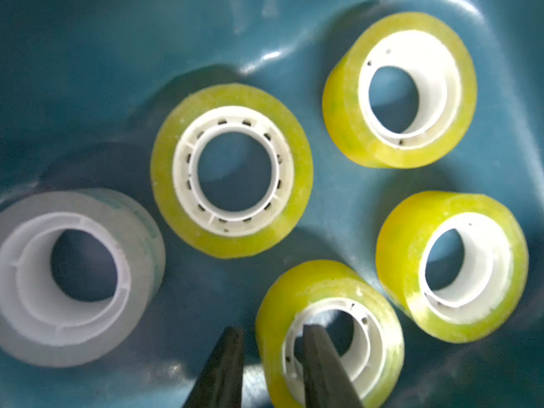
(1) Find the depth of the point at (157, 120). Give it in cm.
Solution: roughly 9.1 cm
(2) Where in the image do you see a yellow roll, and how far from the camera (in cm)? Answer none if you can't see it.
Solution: (318, 277), 9.5 cm
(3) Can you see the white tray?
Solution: no
